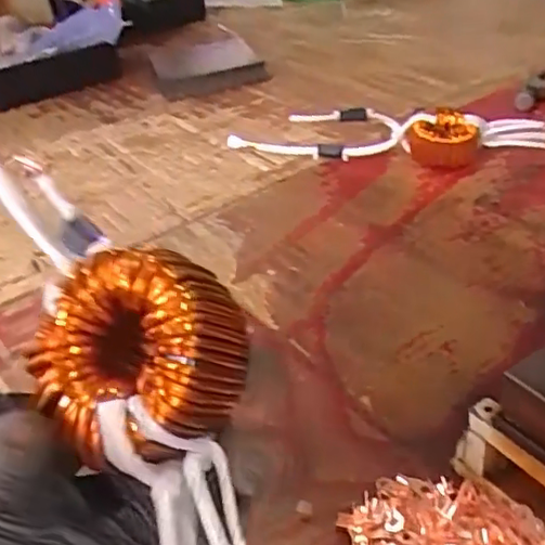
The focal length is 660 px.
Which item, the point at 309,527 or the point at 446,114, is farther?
the point at 446,114

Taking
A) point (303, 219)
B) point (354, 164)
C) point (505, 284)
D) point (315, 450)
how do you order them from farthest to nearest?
point (354, 164), point (303, 219), point (505, 284), point (315, 450)

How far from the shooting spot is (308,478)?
0.429m

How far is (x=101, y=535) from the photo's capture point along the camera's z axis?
28.4cm

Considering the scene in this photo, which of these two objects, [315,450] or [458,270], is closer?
[315,450]

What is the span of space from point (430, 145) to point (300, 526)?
48.5 cm

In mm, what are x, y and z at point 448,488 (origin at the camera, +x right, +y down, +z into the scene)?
(110, 135, 401)

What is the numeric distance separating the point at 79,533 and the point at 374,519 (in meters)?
0.187

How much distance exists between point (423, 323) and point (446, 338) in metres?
0.026

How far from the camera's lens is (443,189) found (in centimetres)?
71.1

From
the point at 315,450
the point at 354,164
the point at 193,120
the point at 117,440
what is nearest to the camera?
the point at 117,440

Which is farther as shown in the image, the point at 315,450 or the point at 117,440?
the point at 315,450

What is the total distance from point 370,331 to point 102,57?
775 mm

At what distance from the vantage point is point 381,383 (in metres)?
0.493

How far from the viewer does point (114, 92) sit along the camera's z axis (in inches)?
43.05

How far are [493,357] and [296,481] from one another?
0.596 ft

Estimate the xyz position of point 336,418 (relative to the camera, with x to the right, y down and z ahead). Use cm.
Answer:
(4.7, 10.6, 47.1)

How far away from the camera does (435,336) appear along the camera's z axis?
0.529 metres

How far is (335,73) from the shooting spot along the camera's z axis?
103.3cm

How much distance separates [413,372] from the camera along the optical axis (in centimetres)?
50.0

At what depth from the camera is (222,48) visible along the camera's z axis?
1137 millimetres

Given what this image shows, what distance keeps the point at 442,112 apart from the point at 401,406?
1.346ft

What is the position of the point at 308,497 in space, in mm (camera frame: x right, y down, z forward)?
(24, 145, 417)
